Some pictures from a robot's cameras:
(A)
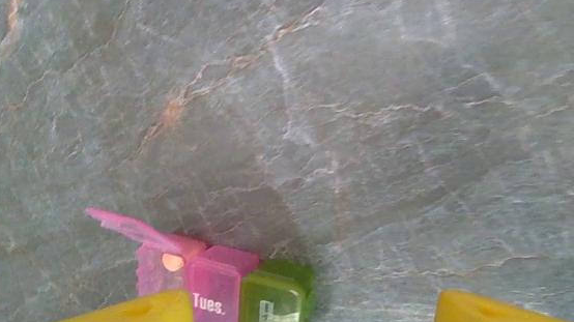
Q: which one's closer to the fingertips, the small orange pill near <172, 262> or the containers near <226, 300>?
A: The containers
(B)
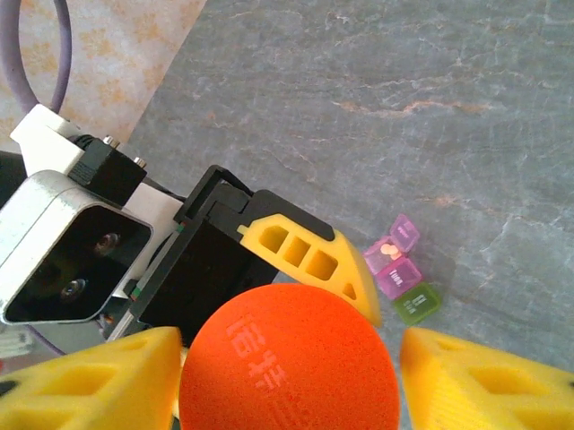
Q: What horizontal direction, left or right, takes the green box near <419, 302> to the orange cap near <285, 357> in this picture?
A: Left
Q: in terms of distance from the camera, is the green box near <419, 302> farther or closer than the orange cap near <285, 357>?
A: Farther
